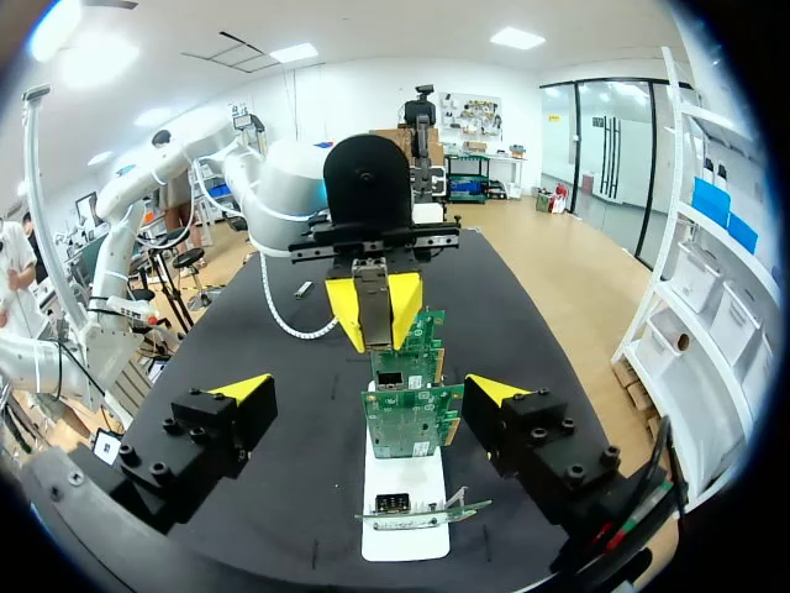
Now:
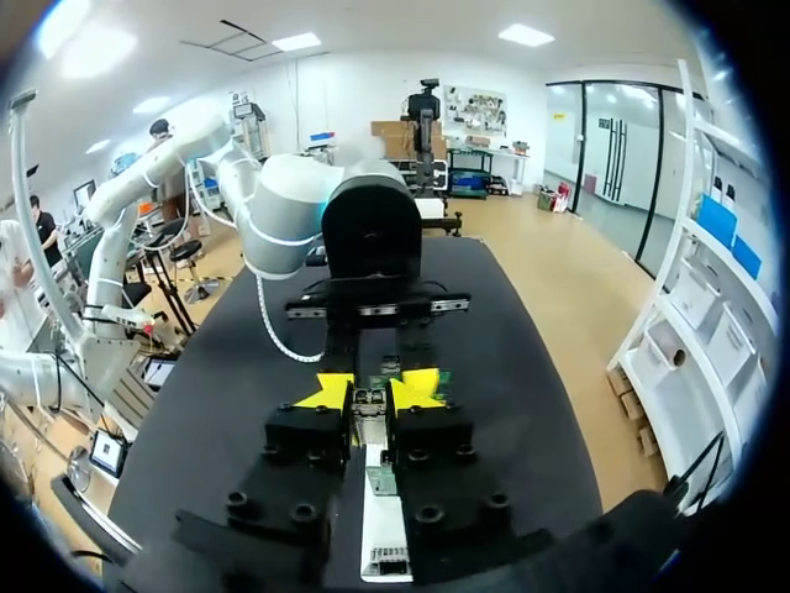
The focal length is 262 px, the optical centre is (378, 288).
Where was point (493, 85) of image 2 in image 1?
[487, 90]
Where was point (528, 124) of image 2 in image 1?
[524, 127]
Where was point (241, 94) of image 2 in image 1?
[240, 106]
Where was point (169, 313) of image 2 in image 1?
[172, 319]
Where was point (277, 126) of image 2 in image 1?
[276, 137]
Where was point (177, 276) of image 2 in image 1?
[180, 284]
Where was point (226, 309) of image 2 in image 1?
[230, 296]
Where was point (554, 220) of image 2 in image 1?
[553, 221]
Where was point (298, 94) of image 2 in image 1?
[296, 105]
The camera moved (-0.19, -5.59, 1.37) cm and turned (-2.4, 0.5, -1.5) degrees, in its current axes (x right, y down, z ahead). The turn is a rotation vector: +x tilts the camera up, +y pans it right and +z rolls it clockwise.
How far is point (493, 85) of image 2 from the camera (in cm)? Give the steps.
Same point in image 1: (487, 90)
Lens distortion: too large to triangulate
Depth by eye ≈ 289.0 cm
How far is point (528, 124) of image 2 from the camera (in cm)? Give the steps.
Same point in image 1: (524, 127)
Lens distortion: too large to triangulate
Depth by eye ≈ 318.7 cm
